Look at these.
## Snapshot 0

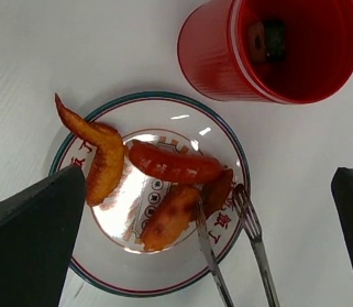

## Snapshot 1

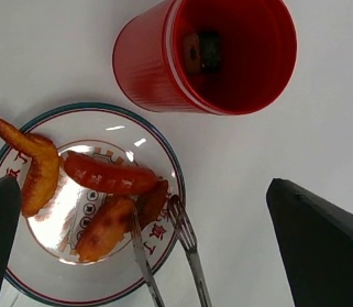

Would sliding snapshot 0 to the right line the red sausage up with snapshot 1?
no
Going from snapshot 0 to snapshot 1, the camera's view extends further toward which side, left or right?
right
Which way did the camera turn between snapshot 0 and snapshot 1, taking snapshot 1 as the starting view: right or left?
left
